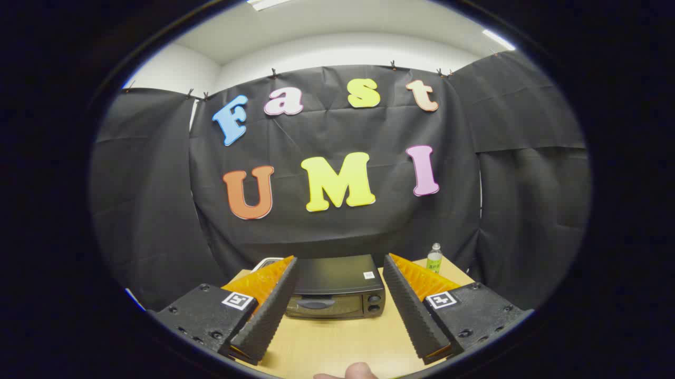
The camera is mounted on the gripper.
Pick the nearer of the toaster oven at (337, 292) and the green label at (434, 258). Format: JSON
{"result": "toaster oven"}
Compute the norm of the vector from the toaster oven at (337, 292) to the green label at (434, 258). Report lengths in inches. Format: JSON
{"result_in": 15.1}
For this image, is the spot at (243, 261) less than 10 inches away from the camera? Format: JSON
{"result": false}
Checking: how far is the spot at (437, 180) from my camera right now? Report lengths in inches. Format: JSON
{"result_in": 32.3}
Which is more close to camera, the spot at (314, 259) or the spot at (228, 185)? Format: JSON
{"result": "spot at (314, 259)"}
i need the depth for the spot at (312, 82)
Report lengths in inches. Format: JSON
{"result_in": 30.8}
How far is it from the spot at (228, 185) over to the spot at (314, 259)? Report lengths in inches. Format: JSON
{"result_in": 25.3}
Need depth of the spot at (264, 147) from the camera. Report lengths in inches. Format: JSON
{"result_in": 31.1}
